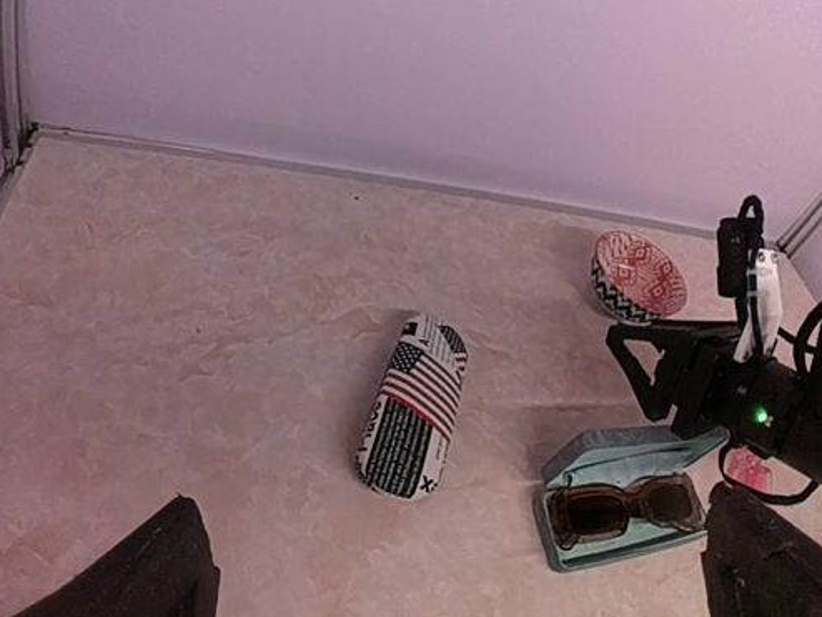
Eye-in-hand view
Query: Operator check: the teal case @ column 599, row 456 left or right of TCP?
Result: right
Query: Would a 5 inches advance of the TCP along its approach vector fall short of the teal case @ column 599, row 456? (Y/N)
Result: Y
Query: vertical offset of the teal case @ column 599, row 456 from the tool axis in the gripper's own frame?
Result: 9.2 inches down
